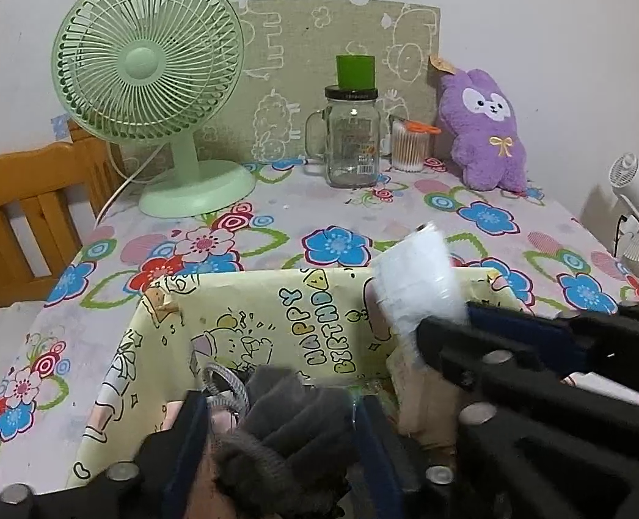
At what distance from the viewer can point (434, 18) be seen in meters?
0.520

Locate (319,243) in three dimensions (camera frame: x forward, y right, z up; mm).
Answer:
(403, 0, 17)

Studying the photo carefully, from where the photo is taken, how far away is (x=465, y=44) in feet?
1.798

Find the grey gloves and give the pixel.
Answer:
(287, 445)

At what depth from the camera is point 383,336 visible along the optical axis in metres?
0.211

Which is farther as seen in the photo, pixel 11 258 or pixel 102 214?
pixel 11 258

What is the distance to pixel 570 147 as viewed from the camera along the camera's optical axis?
2.185ft

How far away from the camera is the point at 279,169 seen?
59.6 centimetres

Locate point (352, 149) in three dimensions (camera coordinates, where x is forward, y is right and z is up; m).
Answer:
(0.493, 0.046, 0.148)

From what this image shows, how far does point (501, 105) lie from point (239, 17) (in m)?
0.433

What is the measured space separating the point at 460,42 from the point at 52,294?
71.3 centimetres

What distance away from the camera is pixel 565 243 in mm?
416

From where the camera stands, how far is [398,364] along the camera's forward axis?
0.523ft

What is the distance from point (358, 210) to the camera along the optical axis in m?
0.467

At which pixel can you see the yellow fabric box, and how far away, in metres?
(274,317), 0.199 metres

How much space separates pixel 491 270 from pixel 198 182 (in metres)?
0.418

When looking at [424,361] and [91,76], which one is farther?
[91,76]

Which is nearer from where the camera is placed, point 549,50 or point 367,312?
point 367,312

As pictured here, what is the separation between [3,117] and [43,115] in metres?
0.097
